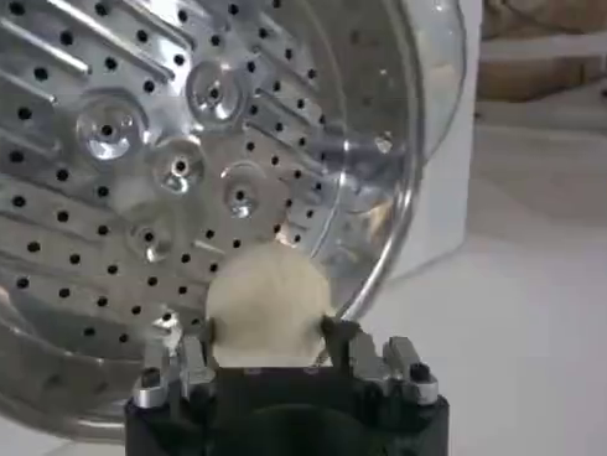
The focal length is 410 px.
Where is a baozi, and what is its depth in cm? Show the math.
Position in the image: (268, 307)
Opposite edges: (206, 304), (331, 302)
Apparent size = sqrt((331 - 206)^2 + (304 - 302)^2) = 125 px
Real size ≈ 6.5 cm
Distance = focal length * real size / apparent size = 410 * 6.5 / 125 = 21.3 cm
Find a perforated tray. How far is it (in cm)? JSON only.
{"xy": [100, 186], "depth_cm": 24.1}
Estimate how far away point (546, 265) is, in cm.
64.8
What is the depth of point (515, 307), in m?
0.57
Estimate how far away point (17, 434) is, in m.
0.40
